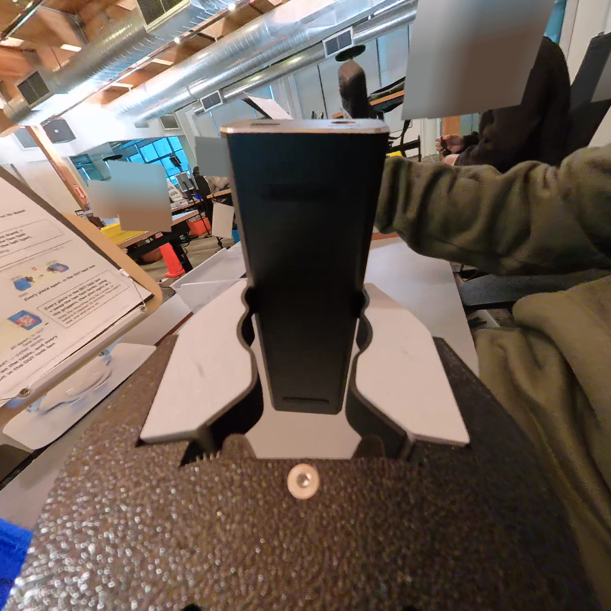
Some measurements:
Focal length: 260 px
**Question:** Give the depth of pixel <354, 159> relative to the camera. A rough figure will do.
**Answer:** 8 centimetres, roughly.

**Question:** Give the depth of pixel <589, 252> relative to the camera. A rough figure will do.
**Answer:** 30 centimetres, roughly.

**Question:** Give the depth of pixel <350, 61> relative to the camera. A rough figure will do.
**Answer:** 33 centimetres, roughly.

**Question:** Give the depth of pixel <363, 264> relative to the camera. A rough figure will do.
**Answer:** 10 centimetres, roughly.

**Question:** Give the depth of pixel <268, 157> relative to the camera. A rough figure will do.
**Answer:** 8 centimetres, roughly.

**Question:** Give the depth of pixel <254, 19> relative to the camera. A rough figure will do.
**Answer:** 448 centimetres, roughly.

